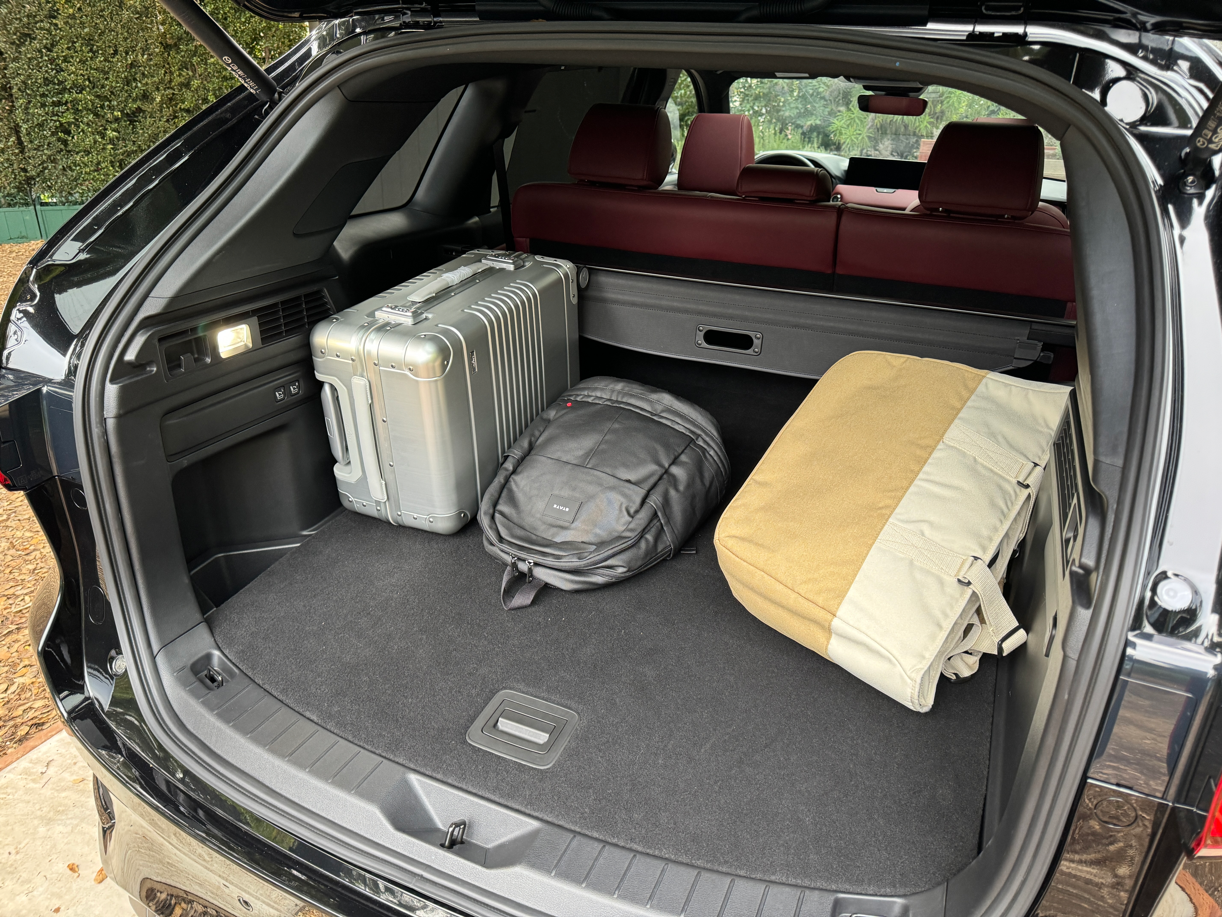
Across, is the beige duffel bag bigger than 0.3 m? (Y/N)
Answer:
Y
The silver aluminum suitcase length in m?
Answer:
0.52 m
How far is the beige duffel bag from me, looking through this camera in m?
Answer:
1.36 m
How much is the width of the black backpack in m?
Answer:
0.31 m
Tell me if the silver aluminum suitcase would slide into a 0.4 m opening without touching the sides. (Y/N)
Answer:
Y
